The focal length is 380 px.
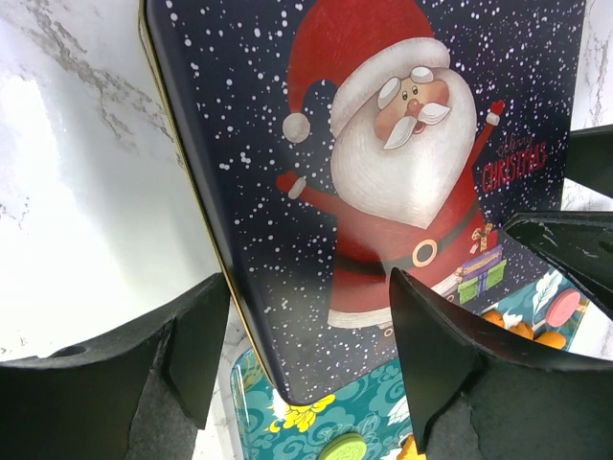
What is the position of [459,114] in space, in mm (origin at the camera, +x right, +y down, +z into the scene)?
(55, -44, 139)

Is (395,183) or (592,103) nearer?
(395,183)

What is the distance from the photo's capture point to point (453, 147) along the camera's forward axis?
0.470 feet

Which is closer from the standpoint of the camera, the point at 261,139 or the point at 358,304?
the point at 261,139

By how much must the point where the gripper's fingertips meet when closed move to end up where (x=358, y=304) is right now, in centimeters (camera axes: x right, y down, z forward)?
(2.0, 1.1, 0.2)

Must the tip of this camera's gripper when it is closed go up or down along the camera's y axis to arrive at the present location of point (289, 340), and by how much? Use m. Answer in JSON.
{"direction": "down", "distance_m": 0.022}

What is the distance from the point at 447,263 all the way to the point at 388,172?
5.7cm

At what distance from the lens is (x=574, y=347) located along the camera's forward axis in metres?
0.474

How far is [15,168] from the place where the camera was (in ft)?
0.461

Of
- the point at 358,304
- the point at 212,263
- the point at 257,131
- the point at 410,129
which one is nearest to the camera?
the point at 257,131

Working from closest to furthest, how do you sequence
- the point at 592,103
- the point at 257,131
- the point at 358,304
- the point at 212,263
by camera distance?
the point at 257,131
the point at 358,304
the point at 212,263
the point at 592,103

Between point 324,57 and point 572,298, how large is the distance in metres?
0.401

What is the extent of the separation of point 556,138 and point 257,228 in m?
0.146

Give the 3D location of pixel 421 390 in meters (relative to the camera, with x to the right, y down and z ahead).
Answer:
(0.031, 0.045, 0.106)

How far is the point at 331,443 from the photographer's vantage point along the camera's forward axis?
0.311 meters

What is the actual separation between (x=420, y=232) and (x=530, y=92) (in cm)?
7.3

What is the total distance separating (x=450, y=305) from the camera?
4.12 inches

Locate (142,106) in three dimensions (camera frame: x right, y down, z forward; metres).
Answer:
(-0.068, -0.050, 0.150)

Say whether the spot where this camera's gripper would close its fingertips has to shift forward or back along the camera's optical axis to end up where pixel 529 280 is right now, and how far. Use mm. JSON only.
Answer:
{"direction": "forward", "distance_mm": 54}

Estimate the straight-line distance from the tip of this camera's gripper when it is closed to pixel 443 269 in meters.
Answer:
0.063

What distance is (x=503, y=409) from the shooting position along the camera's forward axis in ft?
0.201

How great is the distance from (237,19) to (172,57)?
0.75 inches

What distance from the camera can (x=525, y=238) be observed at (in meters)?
0.168

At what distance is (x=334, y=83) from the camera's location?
0.114 m

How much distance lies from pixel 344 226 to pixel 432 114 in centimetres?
5.1

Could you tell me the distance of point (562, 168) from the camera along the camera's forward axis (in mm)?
182

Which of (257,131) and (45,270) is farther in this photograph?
(45,270)
